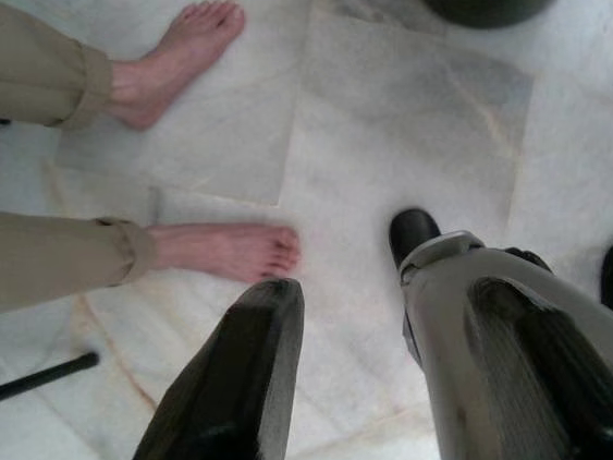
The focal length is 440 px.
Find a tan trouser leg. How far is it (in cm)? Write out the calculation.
Location: (54, 77)
Endpoints: (43, 124), (57, 32)
Size in pixels = √((57 - 43)² + (124 - 32)²) = 93 px
Physical size ≈ 10.9 cm
Distance from the camera = focal length · physical size / size in pixels = 440 · 10.9 / 93 = 51.6 cm
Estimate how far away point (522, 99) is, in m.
0.61
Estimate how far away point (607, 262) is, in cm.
60.3
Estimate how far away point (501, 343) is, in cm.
8.3
